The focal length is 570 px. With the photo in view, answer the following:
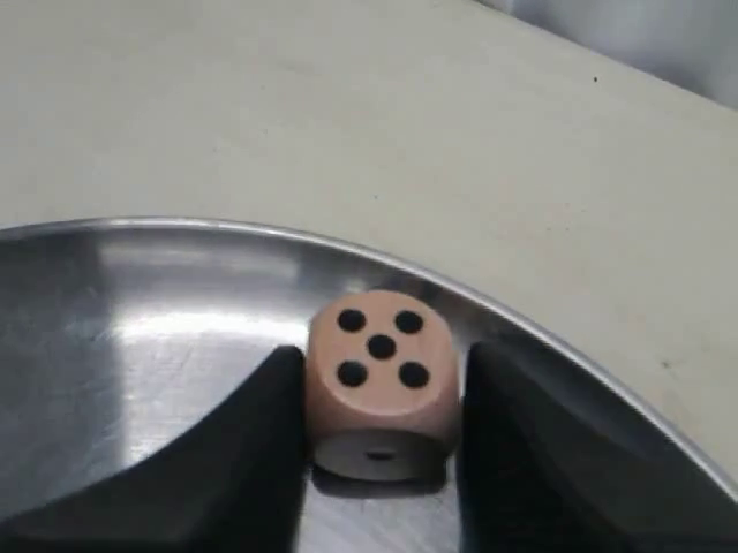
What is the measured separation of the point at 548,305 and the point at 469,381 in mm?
61

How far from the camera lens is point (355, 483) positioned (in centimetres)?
11.7

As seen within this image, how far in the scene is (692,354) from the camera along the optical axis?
0.157 m

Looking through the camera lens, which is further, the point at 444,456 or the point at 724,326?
the point at 724,326

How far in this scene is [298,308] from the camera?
0.140 metres

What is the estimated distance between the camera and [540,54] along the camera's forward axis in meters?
0.272

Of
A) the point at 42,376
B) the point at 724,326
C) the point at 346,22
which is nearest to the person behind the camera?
the point at 42,376

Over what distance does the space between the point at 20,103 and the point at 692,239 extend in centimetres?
22.9

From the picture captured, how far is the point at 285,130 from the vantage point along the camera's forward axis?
20.0 centimetres

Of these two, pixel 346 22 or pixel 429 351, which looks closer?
pixel 429 351

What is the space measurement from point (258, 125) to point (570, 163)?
115mm

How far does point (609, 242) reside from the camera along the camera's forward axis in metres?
0.185

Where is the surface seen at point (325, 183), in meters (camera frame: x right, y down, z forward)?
(-0.014, -0.023, 0.184)

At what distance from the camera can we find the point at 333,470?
0.372 ft

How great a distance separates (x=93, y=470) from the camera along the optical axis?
0.112 meters

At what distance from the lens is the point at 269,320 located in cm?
13.8

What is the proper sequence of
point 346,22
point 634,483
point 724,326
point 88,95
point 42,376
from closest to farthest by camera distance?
point 634,483 → point 42,376 → point 724,326 → point 88,95 → point 346,22

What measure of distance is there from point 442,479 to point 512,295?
0.199 feet

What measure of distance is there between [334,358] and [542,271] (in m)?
0.090

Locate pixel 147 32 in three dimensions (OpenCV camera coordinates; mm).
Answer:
(-91, -91, 236)

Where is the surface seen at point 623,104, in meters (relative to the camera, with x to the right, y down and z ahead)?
(0.111, -0.065, 0.249)

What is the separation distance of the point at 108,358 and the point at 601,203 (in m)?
0.162

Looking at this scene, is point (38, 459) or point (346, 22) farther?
point (346, 22)
